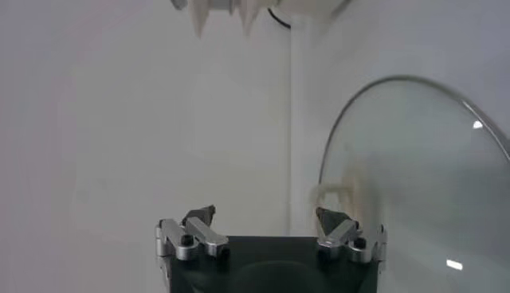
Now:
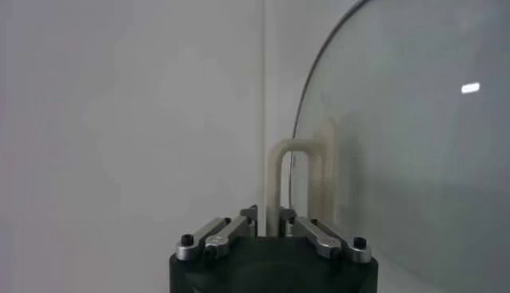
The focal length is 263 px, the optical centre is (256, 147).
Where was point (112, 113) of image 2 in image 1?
[157, 145]
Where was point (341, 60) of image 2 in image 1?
[361, 120]
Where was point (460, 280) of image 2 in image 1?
out of view
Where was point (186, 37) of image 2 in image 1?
[221, 79]
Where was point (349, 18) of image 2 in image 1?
[368, 89]
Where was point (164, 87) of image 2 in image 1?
[201, 123]
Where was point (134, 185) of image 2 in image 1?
[173, 208]
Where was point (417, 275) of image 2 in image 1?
out of view
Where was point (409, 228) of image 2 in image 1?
[417, 259]
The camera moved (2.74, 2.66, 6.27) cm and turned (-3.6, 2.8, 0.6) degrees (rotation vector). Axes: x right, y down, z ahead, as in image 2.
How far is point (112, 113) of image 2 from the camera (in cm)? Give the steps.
Same point in image 1: (157, 145)
Lens distortion: small
With the camera's turn undone = (157, 145) rotated by (3.6, -2.8, -0.6) degrees = (142, 129)
Shift in x = 142 − 112 = 30 px
Pixels from centre = 142 − 256 = -114 px
Depth = (focal length × move right − pixels from centre × move ahead) ÷ shift = (263 × 2.74 − (-114) × 6.27) ÷ 30 = (720.62 − (-714.78)) ÷ 30 = 1435.4 ÷ 30 = 47.8 cm
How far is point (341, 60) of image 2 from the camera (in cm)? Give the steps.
Same point in image 1: (361, 120)
Lens distortion: small
With the camera's turn undone = (361, 120) rotated by (3.6, -2.8, -0.6) degrees = (347, 103)
Shift in y = 103 − 60 = 43 px
Pixels from centre = 103 − 147 = -44 px
Depth = (focal length × move down − pixels from centre × move ahead) ÷ shift = (263 × 2.66 − (-44) × 6.27) ÷ 43 = (699.58 − (-275.88)) ÷ 43 = 975.46 ÷ 43 = 22.7 cm
